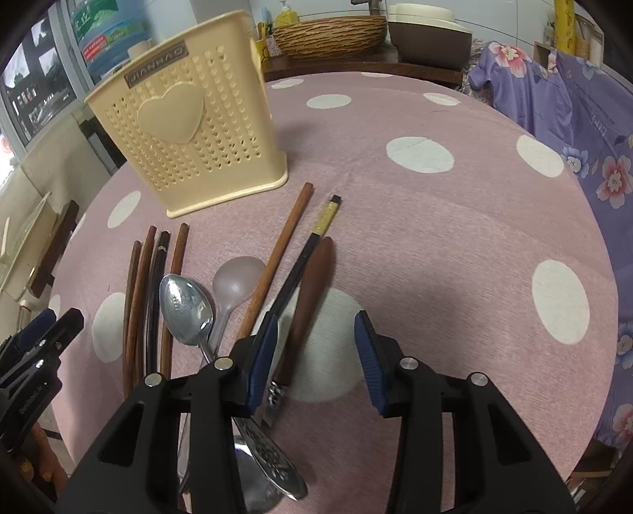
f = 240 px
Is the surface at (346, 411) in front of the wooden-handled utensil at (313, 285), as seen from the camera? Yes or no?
Yes.
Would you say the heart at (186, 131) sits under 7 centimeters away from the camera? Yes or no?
No.
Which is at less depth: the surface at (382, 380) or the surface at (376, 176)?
The surface at (382, 380).
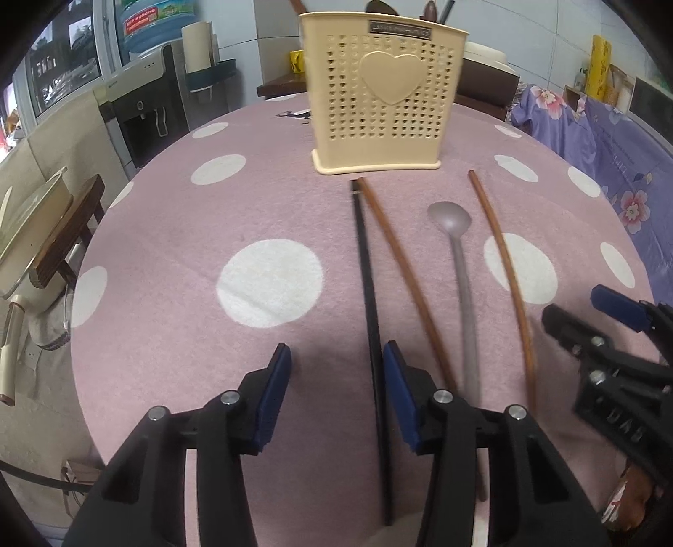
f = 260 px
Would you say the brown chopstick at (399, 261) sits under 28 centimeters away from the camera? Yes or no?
Yes.
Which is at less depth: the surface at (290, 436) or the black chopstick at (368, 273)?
The surface at (290, 436).
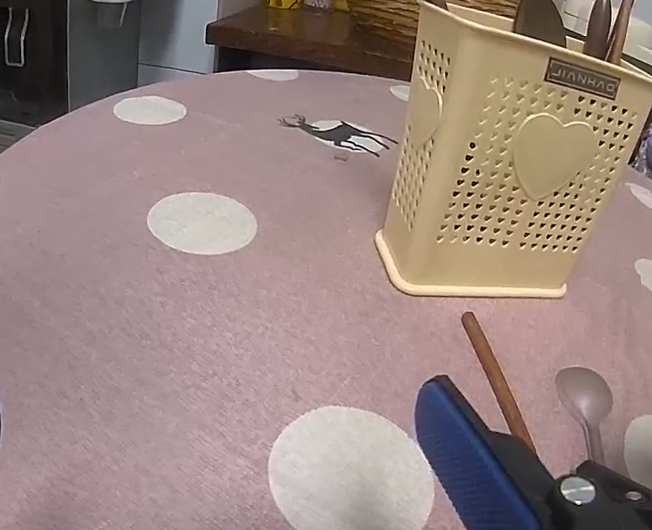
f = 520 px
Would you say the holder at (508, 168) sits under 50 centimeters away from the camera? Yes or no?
Yes.
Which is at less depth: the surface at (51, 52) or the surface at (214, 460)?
The surface at (214, 460).
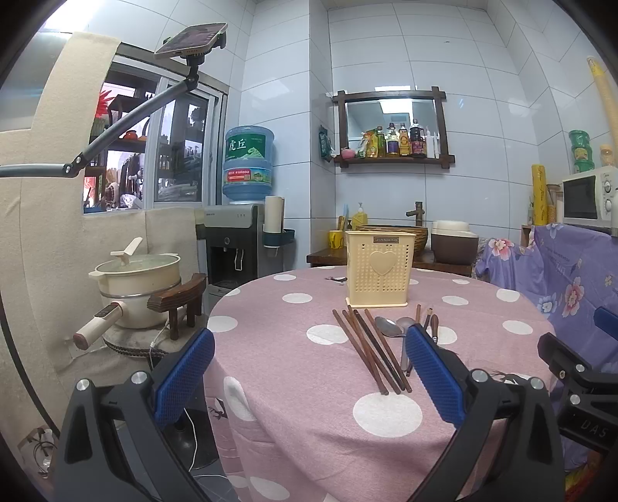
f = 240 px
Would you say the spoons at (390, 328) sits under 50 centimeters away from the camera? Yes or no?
Yes.
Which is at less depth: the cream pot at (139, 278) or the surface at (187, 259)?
The cream pot at (139, 278).
